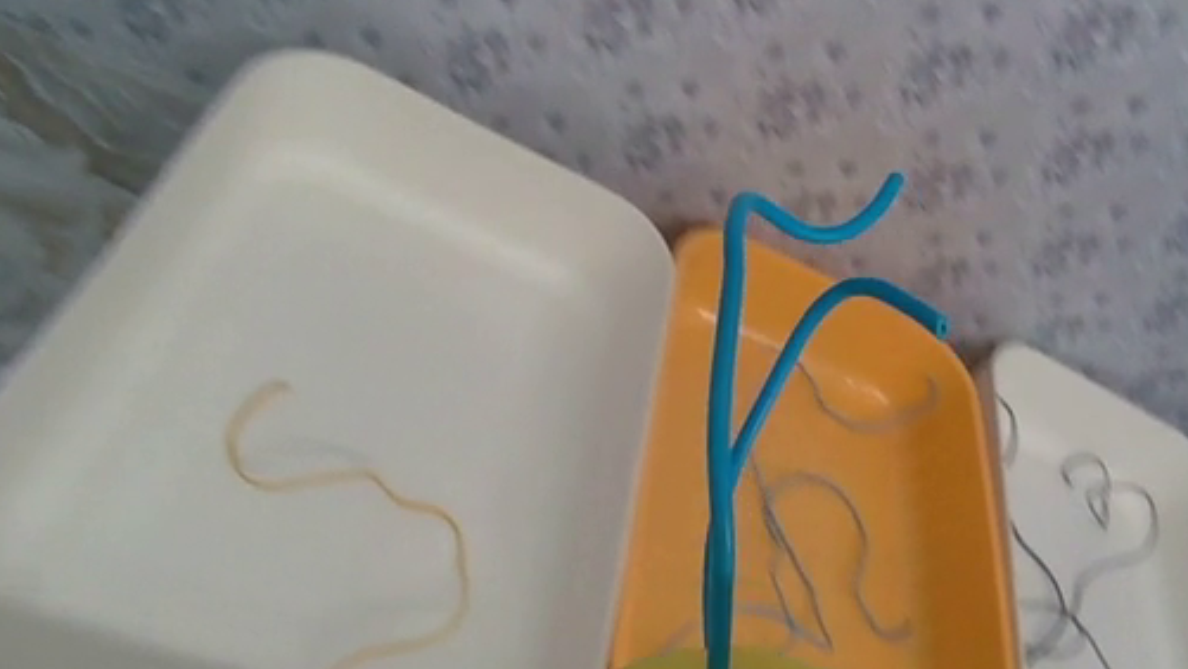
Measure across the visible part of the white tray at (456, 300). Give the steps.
Actual size ~ 25.9 cm
Edges: (16, 366), (630, 511)
Size in the image = sqrt((630 - 16)**2 + (511 - 366)**2) = 631 px
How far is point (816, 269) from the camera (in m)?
0.67
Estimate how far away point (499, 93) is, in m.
0.56
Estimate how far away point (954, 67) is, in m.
0.54
